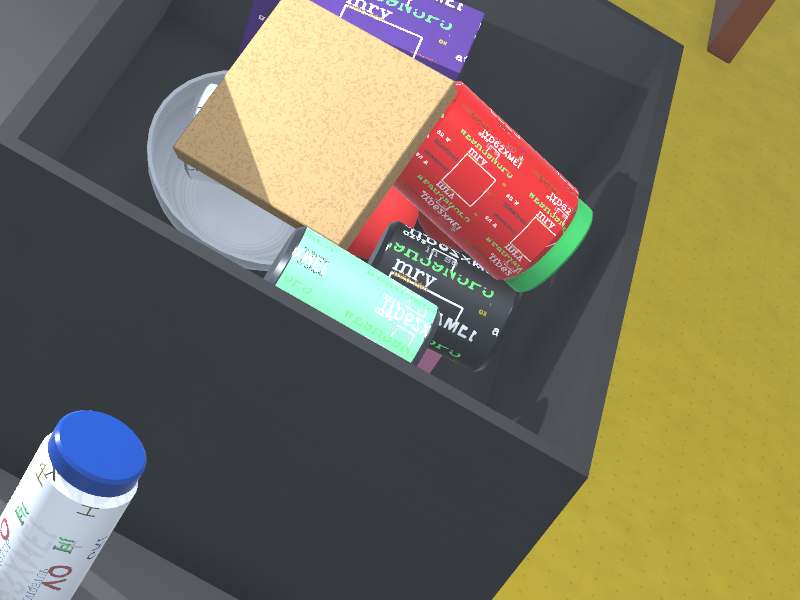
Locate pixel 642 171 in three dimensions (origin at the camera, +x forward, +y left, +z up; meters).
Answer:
(1.557, -0.178, 0.094)

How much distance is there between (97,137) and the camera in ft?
5.395

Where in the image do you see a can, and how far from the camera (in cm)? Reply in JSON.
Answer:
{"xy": [453, 290], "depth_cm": 153.6}

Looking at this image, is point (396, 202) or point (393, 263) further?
point (396, 202)

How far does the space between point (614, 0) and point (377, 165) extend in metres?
3.266

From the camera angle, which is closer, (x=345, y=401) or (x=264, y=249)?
(x=345, y=401)

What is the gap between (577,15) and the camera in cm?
173.9

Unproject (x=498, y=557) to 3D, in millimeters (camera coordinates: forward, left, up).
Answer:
(1298, -60, -158)

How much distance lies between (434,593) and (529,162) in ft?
1.109

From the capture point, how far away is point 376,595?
4.378ft

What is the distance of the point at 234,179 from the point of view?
55.44 inches

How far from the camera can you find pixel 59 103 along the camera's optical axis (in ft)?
4.435

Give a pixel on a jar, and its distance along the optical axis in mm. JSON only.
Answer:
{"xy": [67, 505], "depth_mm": 1200}

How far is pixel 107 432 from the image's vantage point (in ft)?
4.004

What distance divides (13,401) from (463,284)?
37.2 cm

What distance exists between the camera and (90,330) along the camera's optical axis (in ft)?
4.168

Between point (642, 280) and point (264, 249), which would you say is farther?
point (642, 280)

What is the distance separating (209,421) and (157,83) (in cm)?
52.2

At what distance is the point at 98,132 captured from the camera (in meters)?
1.650
